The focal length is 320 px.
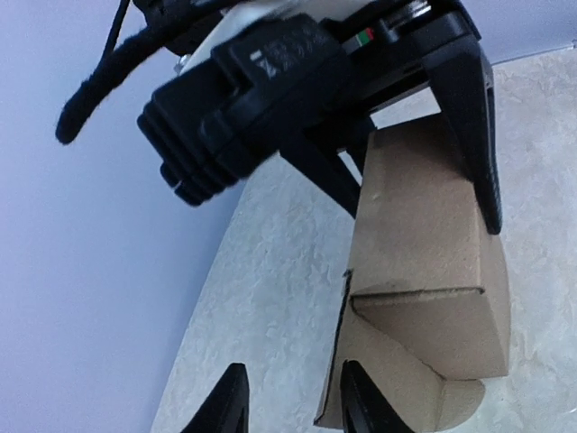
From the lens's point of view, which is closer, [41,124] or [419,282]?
[419,282]

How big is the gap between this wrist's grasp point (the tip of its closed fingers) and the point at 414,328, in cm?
5.2

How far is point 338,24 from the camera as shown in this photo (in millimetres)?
97

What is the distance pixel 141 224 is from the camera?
19.37 inches

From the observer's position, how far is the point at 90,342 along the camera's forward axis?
0.40 m

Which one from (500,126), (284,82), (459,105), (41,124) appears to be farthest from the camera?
(41,124)

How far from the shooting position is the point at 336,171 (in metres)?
0.14

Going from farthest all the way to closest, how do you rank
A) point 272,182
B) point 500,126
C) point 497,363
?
point 272,182 > point 500,126 > point 497,363

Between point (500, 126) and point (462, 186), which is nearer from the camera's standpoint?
point (462, 186)

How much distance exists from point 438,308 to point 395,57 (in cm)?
8.5

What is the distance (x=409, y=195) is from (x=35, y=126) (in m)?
0.52

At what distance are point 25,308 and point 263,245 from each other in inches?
15.20

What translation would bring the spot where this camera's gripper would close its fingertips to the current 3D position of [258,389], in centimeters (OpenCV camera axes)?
(-3.9, 15.7, 25.2)

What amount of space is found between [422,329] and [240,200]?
53.1 cm

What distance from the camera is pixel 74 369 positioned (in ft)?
1.23

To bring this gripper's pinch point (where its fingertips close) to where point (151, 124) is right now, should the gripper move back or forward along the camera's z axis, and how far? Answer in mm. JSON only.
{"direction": "back", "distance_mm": 29}

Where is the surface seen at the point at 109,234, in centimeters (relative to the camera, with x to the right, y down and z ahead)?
(-28.5, 2.8, 45.1)

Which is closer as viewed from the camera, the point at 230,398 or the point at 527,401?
the point at 230,398

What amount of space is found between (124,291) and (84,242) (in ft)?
0.34

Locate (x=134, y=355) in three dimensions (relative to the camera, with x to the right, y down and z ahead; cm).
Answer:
(-25.6, 22.9, 45.1)

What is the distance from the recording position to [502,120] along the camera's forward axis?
30.8cm

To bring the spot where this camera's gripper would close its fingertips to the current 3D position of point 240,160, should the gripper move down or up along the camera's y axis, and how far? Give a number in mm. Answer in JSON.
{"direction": "up", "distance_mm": 62}

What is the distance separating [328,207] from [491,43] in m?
0.37

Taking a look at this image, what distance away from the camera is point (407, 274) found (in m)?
0.10

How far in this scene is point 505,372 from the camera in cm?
17.6

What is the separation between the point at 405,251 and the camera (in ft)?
0.35

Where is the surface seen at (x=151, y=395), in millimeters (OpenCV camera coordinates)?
(-239, 309, 458)
